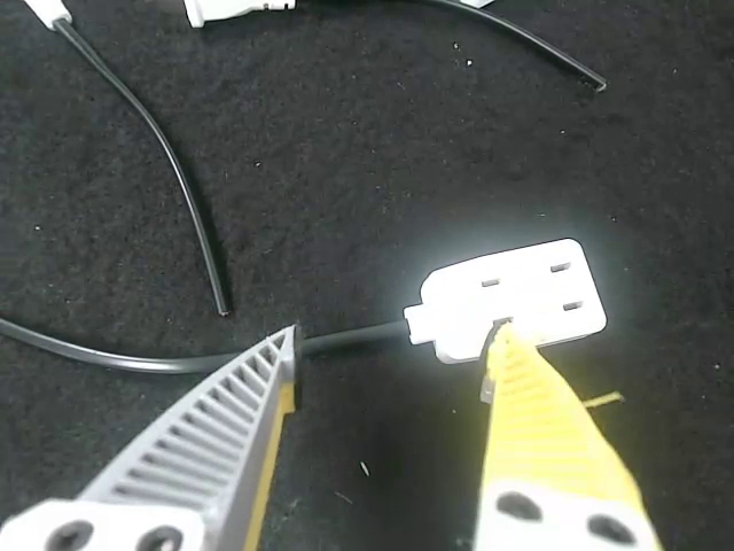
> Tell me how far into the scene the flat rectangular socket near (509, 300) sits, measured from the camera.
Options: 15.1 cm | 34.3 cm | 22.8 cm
15.1 cm
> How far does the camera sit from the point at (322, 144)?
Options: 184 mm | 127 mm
184 mm
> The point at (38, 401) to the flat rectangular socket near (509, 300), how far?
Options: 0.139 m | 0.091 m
0.139 m
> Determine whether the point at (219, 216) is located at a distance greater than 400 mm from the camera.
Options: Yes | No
No
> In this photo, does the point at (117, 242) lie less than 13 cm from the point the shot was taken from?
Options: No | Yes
No
